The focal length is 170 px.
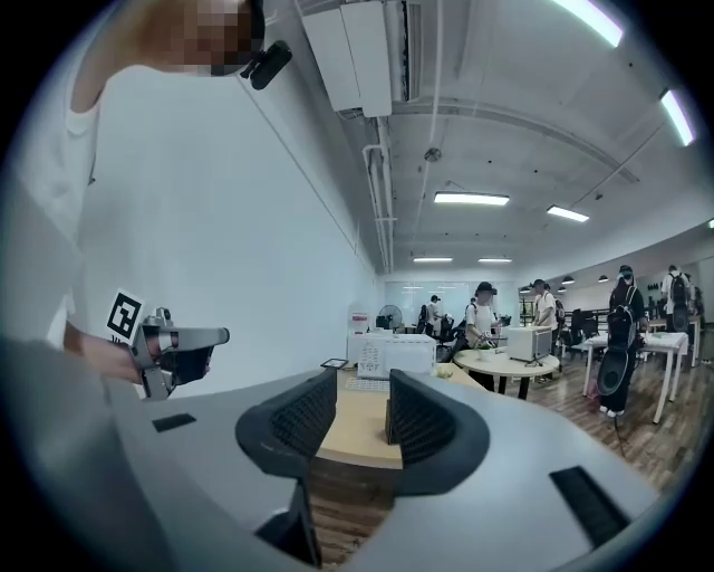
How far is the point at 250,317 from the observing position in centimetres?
69.2

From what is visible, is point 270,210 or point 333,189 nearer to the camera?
point 270,210

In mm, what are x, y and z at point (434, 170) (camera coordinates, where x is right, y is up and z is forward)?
(1412, 2182, 2632)

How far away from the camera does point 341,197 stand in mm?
2156

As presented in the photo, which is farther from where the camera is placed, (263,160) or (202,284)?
(263,160)

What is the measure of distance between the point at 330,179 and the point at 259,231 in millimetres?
1401

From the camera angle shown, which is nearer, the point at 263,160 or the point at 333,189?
the point at 263,160

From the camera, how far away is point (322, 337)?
1511 mm

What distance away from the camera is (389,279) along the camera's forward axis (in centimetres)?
584.5

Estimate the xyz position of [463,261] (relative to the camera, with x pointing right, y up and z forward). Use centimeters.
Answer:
(360.0, 86.9, 524.0)

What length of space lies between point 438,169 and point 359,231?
193.7cm

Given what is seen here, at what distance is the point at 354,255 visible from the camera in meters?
2.77

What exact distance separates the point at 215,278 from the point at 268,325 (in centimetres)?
37.6

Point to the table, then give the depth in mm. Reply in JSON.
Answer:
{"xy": [358, 435], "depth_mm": 456}

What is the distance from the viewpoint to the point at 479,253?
513.7 cm

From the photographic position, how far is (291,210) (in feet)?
3.30

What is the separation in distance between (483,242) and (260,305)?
6475 mm

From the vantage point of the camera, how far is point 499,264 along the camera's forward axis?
490.9 centimetres
